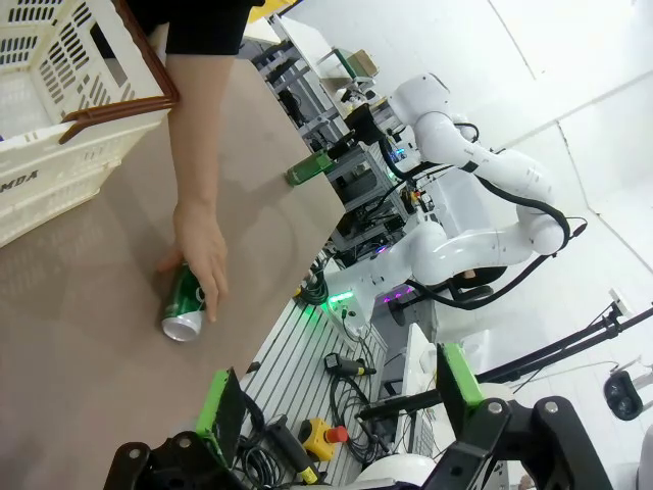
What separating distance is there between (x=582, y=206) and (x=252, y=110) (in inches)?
183.22

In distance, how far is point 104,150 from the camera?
13.64 inches

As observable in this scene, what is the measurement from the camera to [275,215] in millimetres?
998

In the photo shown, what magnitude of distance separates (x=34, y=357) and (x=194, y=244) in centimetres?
26.0

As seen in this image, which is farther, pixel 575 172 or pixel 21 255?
pixel 575 172

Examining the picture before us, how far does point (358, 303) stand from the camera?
1.27 metres

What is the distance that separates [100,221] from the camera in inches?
18.28

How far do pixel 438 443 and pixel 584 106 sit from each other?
4299 millimetres

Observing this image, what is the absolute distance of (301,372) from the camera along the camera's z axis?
0.96m

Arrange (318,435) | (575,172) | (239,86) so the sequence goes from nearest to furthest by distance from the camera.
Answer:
(318,435)
(239,86)
(575,172)

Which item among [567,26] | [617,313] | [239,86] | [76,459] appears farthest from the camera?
[567,26]

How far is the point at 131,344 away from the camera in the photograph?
17.12 inches

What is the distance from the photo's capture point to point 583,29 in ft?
9.63

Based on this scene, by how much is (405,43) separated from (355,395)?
12.534 feet

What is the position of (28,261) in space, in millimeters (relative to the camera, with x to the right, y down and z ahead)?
(-340, 10, 336)

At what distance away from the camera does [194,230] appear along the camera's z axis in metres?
0.49

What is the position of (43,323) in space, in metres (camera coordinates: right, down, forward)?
(-0.312, 0.079, 0.329)

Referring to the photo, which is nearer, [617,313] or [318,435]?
[617,313]

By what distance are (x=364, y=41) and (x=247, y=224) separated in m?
3.71

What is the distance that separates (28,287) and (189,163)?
26.3 centimetres

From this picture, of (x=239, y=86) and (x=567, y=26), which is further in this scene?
(x=567, y=26)

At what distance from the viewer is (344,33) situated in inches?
144.08

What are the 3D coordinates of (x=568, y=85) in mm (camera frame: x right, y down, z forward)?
(2937, -1981, 3360)
